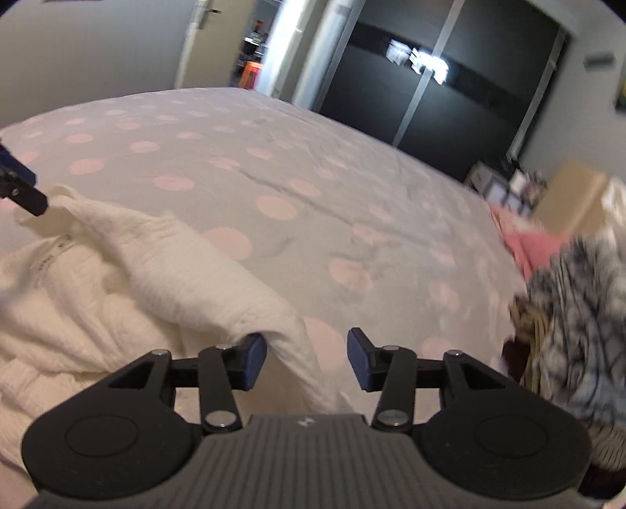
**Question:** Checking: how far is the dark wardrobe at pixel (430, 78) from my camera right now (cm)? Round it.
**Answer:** 189 cm

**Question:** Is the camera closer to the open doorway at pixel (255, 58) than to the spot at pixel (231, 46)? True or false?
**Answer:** False

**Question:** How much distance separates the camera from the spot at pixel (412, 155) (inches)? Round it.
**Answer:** 89 in

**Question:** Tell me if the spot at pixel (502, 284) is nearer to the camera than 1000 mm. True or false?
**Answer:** True

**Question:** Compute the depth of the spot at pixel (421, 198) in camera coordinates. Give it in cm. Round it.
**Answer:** 88 cm

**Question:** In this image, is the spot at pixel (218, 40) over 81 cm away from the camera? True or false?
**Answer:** True

